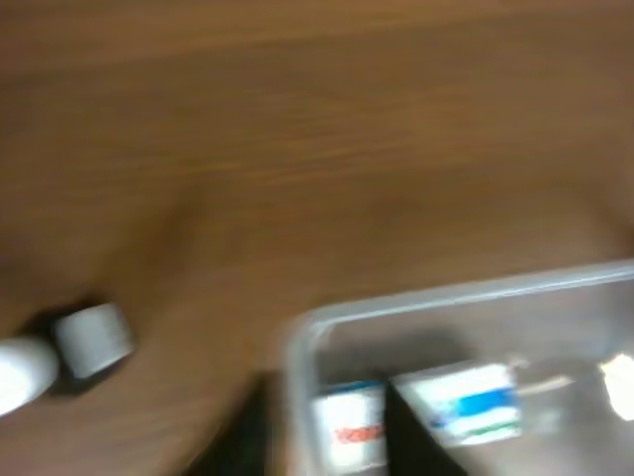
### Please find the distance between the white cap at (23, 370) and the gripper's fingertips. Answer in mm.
156 mm

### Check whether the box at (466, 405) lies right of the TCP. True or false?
true

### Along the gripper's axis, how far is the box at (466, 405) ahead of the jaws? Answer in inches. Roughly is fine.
5 in

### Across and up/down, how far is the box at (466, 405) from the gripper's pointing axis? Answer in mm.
right by 87 mm, down by 139 mm

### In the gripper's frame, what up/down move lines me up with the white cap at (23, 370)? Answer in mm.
down by 57 mm

